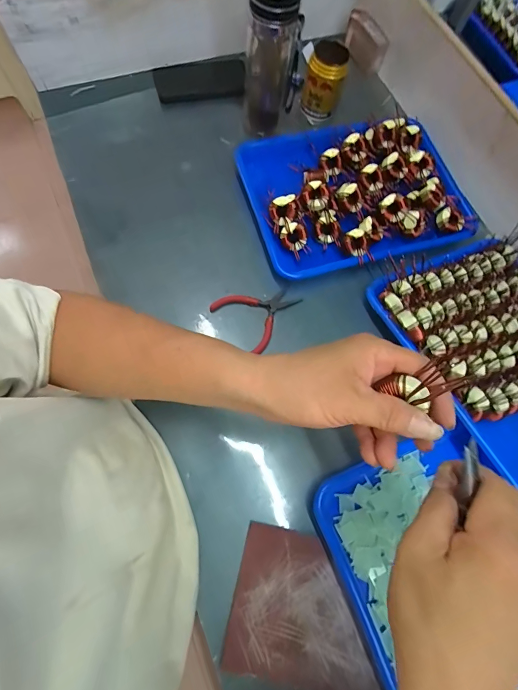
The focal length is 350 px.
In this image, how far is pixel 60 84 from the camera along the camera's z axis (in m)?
0.610

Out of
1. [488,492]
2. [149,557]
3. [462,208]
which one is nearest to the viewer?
[488,492]

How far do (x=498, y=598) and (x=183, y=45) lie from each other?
847 millimetres

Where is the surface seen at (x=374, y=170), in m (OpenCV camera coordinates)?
(0.176, -0.267, 0.529)

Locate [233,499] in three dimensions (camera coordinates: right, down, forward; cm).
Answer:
(-3.0, 18.2, 40.6)

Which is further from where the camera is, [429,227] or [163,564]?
[429,227]

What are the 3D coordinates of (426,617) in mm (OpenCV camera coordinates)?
(94, 153, 194)

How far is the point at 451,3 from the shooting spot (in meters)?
0.751

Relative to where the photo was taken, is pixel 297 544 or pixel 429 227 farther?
pixel 429 227

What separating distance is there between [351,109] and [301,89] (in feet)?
0.491

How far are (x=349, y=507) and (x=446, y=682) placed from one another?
214mm

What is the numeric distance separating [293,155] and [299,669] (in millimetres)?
672

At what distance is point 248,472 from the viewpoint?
1.363 feet

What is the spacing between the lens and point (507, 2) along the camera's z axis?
2.360ft

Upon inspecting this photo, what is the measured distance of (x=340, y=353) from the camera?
0.829 feet

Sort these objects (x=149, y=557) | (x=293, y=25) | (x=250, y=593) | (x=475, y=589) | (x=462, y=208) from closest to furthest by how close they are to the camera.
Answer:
1. (x=475, y=589)
2. (x=149, y=557)
3. (x=250, y=593)
4. (x=293, y=25)
5. (x=462, y=208)

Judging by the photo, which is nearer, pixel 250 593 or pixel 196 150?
pixel 250 593

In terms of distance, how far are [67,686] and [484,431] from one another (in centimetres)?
44.4

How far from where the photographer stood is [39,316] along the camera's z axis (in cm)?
29.5

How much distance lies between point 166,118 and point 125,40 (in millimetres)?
130

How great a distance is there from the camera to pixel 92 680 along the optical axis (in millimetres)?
239

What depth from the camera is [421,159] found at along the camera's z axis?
54.7cm

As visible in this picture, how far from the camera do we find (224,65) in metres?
0.645
